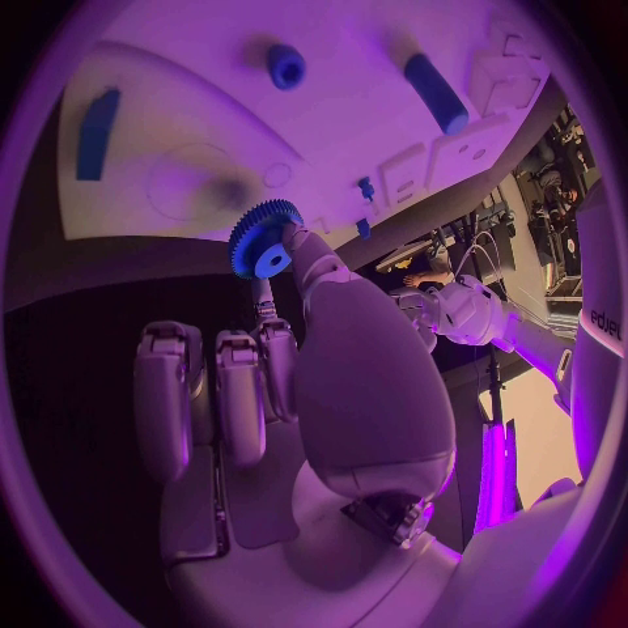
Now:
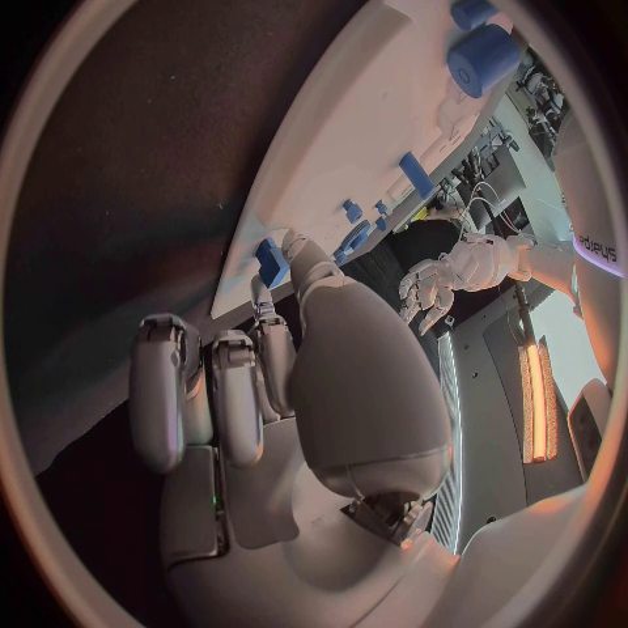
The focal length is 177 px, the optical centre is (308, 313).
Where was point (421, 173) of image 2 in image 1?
[446, 83]
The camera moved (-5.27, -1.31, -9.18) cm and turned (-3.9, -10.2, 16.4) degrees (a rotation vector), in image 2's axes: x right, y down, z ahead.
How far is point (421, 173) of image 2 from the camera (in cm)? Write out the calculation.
In image 1: (446, 83)
Lens distortion: too large to triangulate
Depth ≈ 11.6 cm
